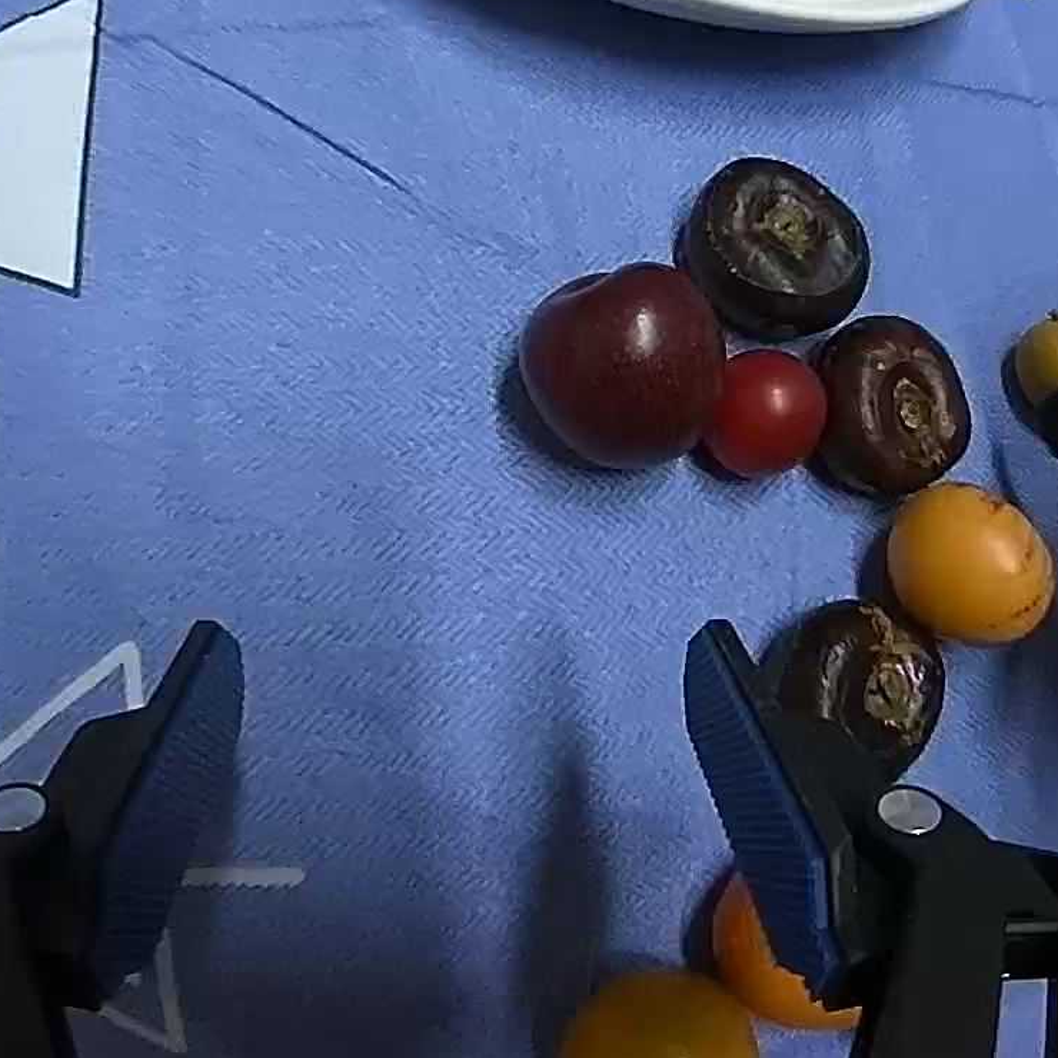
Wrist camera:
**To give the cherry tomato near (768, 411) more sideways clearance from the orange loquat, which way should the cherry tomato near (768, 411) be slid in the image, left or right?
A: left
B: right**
A

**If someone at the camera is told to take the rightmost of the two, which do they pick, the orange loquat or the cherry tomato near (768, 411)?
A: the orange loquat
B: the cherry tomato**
A

